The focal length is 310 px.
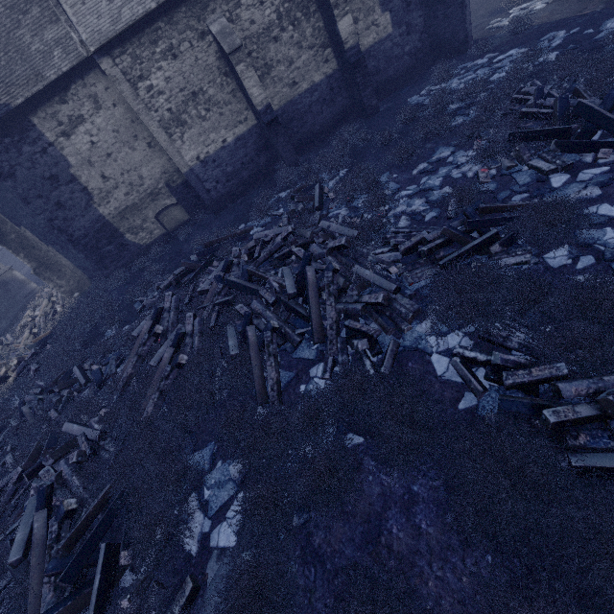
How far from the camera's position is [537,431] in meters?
3.30

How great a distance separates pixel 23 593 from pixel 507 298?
360 inches

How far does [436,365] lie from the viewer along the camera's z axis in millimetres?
4688

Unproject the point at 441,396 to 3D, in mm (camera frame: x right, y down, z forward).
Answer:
(1809, 1204, 4121)

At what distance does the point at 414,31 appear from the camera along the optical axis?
13844 millimetres

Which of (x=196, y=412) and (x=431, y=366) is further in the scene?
(x=196, y=412)

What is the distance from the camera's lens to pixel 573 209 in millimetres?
5020

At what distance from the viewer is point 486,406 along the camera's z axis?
399cm

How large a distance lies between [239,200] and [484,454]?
1447 cm

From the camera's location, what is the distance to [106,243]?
14.7 meters

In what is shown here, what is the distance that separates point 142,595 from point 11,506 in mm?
5332

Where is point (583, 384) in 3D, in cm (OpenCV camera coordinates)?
(304, 85, 337)

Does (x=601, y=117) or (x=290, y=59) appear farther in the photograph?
(x=290, y=59)

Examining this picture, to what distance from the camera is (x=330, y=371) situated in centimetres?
536

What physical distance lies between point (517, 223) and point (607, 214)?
1.26m

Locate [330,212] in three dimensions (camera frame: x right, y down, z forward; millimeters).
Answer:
(733, -2946, 9570)

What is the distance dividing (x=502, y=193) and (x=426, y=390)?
190 inches

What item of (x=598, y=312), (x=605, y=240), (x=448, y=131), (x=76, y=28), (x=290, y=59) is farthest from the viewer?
(x=290, y=59)

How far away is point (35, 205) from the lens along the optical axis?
1308 centimetres

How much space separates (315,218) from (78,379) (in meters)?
9.00

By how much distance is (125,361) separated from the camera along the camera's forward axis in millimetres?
9125

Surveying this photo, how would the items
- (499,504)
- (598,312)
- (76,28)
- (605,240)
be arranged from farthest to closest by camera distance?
(76,28) > (605,240) > (598,312) > (499,504)
